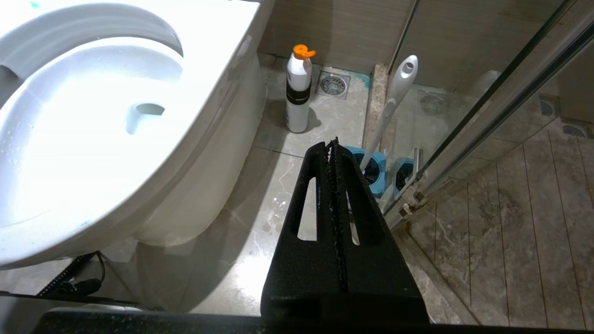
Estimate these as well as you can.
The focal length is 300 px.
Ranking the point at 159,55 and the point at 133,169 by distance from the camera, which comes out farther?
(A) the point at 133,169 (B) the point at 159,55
(B) the point at 159,55
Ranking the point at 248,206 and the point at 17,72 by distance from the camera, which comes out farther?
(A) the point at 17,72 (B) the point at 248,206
(B) the point at 248,206
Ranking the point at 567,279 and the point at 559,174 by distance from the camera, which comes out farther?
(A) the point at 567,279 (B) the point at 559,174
(B) the point at 559,174
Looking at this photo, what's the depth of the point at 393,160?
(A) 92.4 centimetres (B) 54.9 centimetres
(B) 54.9 centimetres
